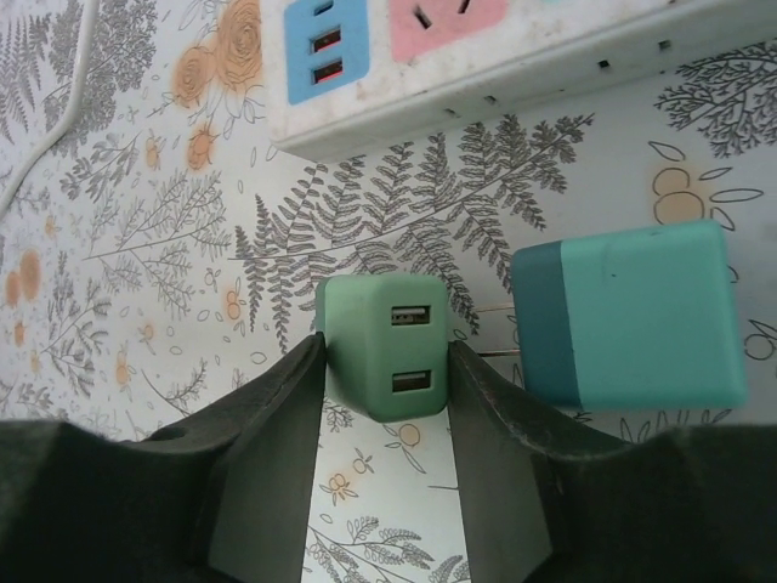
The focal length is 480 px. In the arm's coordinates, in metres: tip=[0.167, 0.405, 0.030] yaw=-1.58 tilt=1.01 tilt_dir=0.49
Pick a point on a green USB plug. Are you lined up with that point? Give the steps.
Green USB plug: at (395, 364)
Where the gripper would land if lowered straight down: (385, 350)
Gap right in the picture ≈ 0.016 m
Gap up in the picture ≈ -0.001 m
Picture right, in the arm's axes = (cos(yaw), sin(yaw)) = (cos(-1.58), sin(-1.58)) = (-0.009, -1.000)
Picture up, in the arm's axes = (-sin(yaw), cos(yaw)) = (1.000, -0.009)
Move = gap right * picture right + gap up * picture up = 0.016 * (-0.009, -1.000) + (-0.001) * (1.000, -0.009) = (-0.001, -0.016) m
Target = tip + move = (0.167, 0.405) + (-0.001, -0.016) = (0.166, 0.389) m
Length of the move = sqrt((-0.001)^2 + (-0.016)^2) = 0.016 m
Lined up (within 0.02 m)? 0.016 < 0.02, so yes
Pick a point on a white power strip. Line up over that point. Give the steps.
White power strip: at (486, 61)
Where the gripper would land if lowered straight down: (385, 350)
Gap right in the picture ≈ 0.037 m
Gap up in the picture ≈ 0.076 m
Picture right, in the arm's axes = (cos(yaw), sin(yaw)) = (cos(-1.58), sin(-1.58)) = (-0.009, -1.000)
Picture up, in the arm's axes = (-sin(yaw), cos(yaw)) = (1.000, -0.009)
Move = gap right * picture right + gap up * picture up = 0.037 * (-0.009, -1.000) + 0.076 * (1.000, -0.009) = (0.076, -0.038) m
Target = tip + move = (0.167, 0.405) + (0.076, -0.038) = (0.243, 0.367) m
Length of the move = sqrt(0.076^2 + (-0.038)^2) = 0.085 m
Lined up before the move (within 0.02 m)? 0.085 >= 0.02, so no
